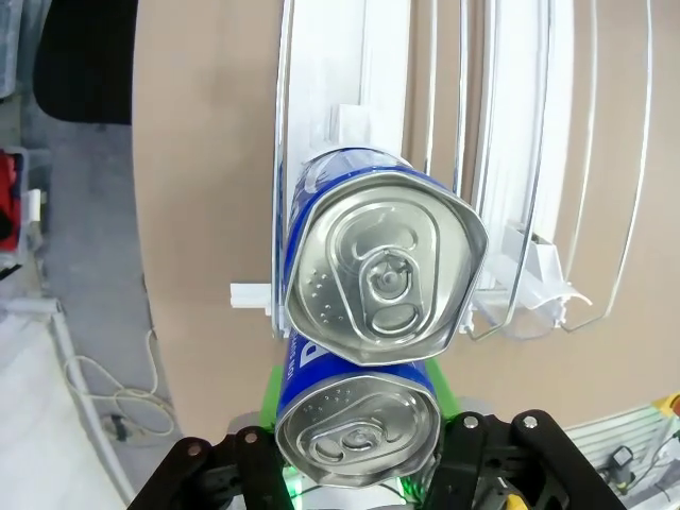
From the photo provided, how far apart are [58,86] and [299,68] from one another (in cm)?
72.1

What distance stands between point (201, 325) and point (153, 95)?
0.15 m

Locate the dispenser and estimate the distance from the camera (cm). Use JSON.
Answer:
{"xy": [509, 128], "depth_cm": 21.4}

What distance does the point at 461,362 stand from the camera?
0.939 ft

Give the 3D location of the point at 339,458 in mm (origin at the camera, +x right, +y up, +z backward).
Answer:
(-3, -59, -114)

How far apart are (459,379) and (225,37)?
0.29 meters

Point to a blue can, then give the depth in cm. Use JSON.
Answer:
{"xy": [360, 429], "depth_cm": 11.1}

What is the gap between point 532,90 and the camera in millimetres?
206

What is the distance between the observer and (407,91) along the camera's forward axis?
0.20 meters

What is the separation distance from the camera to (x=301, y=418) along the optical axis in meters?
0.11

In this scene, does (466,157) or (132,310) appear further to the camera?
(132,310)

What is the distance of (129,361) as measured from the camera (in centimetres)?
127.2

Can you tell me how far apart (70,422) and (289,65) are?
1706 mm

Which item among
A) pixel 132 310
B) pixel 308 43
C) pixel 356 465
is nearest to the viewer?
pixel 356 465

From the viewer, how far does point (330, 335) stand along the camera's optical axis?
100 millimetres

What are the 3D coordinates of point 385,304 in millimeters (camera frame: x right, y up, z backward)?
(9, -7, -97)

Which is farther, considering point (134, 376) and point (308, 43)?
point (134, 376)

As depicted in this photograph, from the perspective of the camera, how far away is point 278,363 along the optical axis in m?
0.27

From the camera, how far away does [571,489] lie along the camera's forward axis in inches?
2.86
